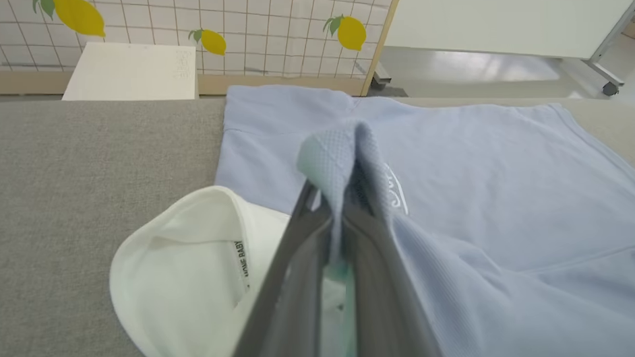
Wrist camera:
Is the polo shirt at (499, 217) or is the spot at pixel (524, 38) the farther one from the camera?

spot at pixel (524, 38)

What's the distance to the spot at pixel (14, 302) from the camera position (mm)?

171

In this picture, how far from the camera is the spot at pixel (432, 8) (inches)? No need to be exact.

38

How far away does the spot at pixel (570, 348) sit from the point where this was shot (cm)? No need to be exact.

20

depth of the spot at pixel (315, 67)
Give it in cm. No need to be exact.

84

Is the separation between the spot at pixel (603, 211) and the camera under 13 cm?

no

